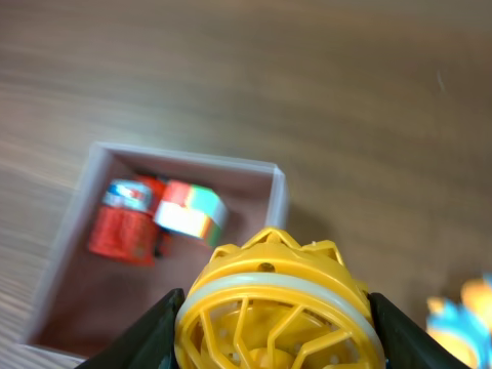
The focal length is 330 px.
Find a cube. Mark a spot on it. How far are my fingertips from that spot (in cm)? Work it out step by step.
Where the fingertips would meet: pixel (282, 305), depth ≈ 9.5 cm
Cube: pixel (191, 211), depth ≈ 33.8 cm
Forward = object depth - fingertip depth = 33.8 - 9.5 = 24.3 cm
Right of the fingertips ≈ -9.3 cm
Down from the fingertips ≈ -0.6 cm
Straight-line distance = sqrt(forward^2 + right^2 + down^2) = sqrt(24.3^2 + (-9.3)^2 + (-0.6)^2) = 26.0 cm
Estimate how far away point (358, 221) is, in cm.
37.4
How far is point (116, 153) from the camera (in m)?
0.344
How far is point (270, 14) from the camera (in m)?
0.490
